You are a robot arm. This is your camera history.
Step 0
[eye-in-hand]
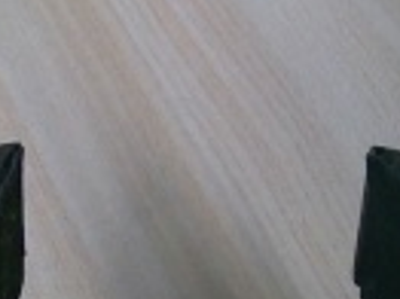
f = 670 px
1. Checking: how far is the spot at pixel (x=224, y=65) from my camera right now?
15.3 centimeters
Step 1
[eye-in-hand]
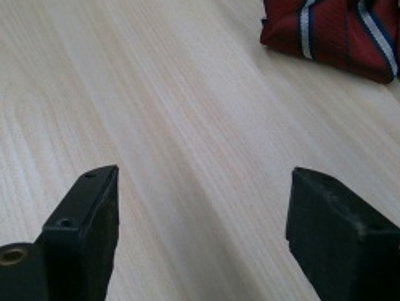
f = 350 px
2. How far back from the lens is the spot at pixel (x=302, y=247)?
9.5 centimeters
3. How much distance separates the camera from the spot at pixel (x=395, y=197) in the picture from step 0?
9.1 centimeters
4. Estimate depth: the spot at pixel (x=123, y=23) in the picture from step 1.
20.1 centimeters
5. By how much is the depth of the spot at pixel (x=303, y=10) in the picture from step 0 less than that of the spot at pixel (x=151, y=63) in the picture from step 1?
3.4 centimeters
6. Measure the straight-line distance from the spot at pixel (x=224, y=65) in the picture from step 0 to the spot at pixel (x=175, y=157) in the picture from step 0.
2.4 centimeters
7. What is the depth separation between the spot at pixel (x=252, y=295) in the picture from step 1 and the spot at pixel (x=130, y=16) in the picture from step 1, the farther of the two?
5.6 centimeters
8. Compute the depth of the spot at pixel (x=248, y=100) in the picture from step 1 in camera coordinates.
18.0 centimeters
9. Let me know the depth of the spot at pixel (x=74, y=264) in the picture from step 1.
6.9 centimeters
